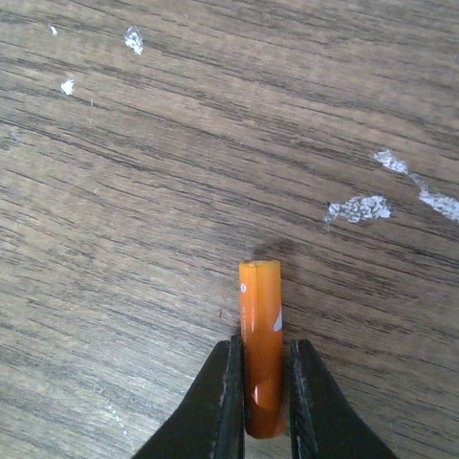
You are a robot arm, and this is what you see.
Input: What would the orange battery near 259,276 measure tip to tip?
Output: 0.043 metres
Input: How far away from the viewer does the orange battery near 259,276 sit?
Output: 0.087 metres
